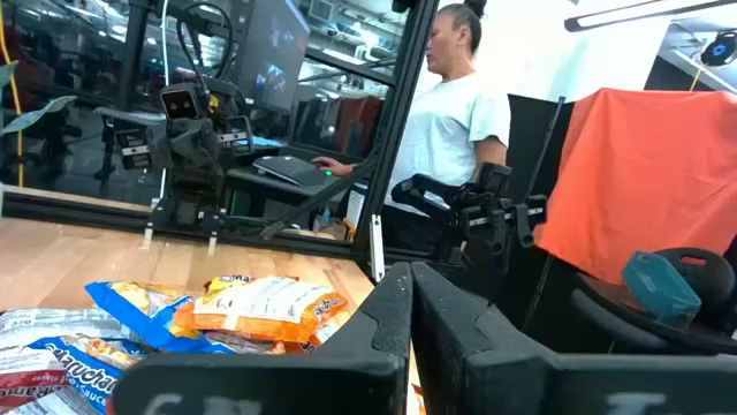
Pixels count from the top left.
Query: Please compare pixel (461, 257) and pixel (122, 357) and say which is nearer to the camera. Tell me briefly.
Result: Comparing pixel (461, 257) and pixel (122, 357), the smaller distance from the camera belongs to pixel (122, 357).
Query: Can you tell how far pixel (103, 296) is from the camera in centimeters? Tell me briefly.
Result: The camera is separated from pixel (103, 296) by 31.9 cm.
Query: Of pixel (22, 278) and pixel (539, 288), which one is farther from the camera? Tell me briefly.
Result: Of pixel (539, 288) and pixel (22, 278), the one with the larger depth is pixel (539, 288).
Query: What is the depth value of pixel (283, 314) in centimeters? Tell me briefly.
Result: In camera coordinates, pixel (283, 314) has a depth of 30.3 cm.
Query: Straight-line distance, pixel (22, 278) to pixel (122, 357) in centimeters? Tell me briefly.
Result: distance from pixel (22, 278) to pixel (122, 357) is roughly 31.1 cm
Query: How far are pixel (103, 296) and pixel (592, 123) from each other in centimeters? Tell me briefly.
Result: The real-world distance between pixel (103, 296) and pixel (592, 123) is approximately 287.1 cm.
